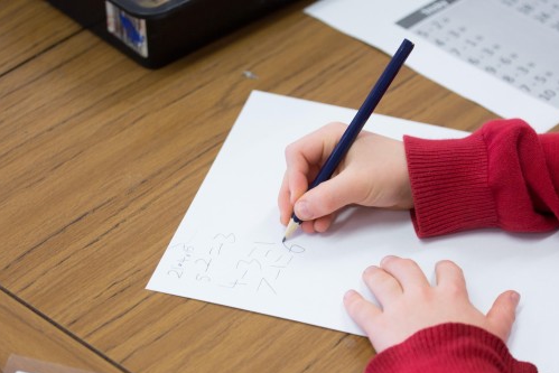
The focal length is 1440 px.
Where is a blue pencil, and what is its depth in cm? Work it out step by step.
Location: (356, 124)
Edge pixels: (285, 241), (410, 42)
Apparent span = sqrt((410 - 285)**2 + (241 - 42)**2) = 235 px
True span ~ 14.2 cm
Distance = focal length * true span / apparent span = 1440 * 14.2 / 235 = 87.0 cm
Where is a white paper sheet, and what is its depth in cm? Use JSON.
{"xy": [317, 271], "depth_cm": 84.5}
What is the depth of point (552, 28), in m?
1.019
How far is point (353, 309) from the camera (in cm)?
81.6
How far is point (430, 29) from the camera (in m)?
1.020
